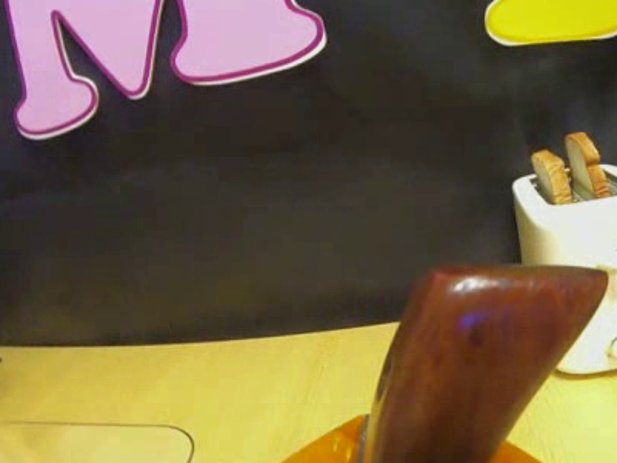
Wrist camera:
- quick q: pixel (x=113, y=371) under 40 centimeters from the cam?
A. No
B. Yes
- A
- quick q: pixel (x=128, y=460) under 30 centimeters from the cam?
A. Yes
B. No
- B
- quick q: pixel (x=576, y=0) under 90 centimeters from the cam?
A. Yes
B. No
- A
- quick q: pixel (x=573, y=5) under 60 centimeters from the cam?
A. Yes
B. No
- A
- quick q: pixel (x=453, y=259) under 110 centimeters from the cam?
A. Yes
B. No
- A
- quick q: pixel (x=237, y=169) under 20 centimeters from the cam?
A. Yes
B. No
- B
